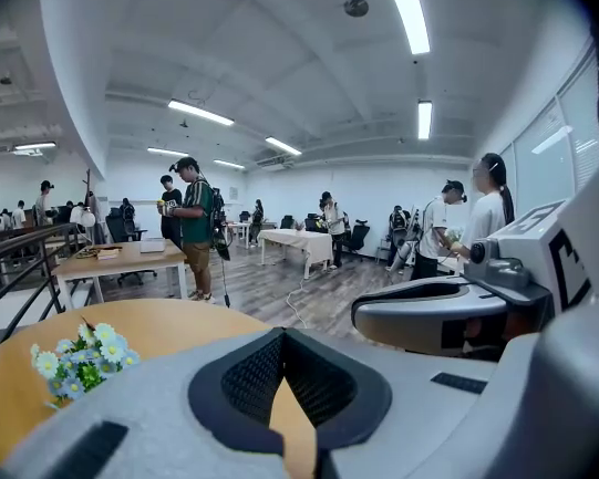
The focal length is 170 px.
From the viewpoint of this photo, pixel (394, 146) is 390.2 cm away.
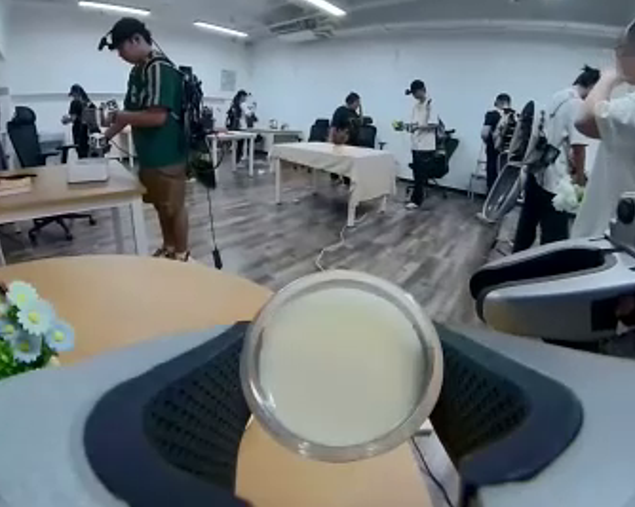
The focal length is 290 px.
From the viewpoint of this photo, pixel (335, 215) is 332.2 cm away.
